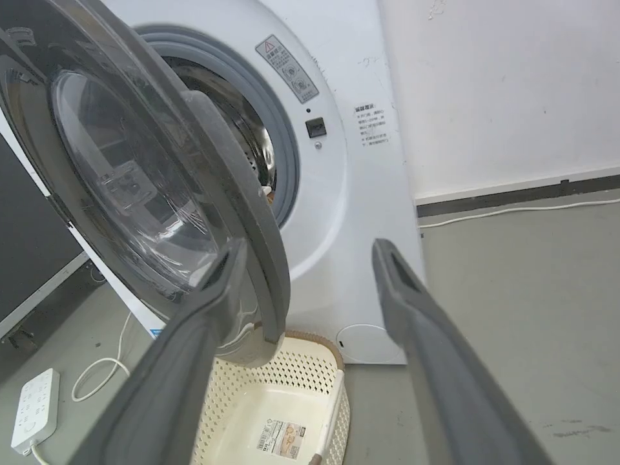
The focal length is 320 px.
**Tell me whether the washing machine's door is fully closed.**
No, it's open.

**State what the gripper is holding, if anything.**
The gripper isn't holding anything; there is nothing between its open fingers.

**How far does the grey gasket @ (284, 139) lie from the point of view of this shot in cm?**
41

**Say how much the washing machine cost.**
Can't tell from the photo.

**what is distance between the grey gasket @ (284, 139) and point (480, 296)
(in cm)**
57

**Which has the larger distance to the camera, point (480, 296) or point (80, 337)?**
point (80, 337)

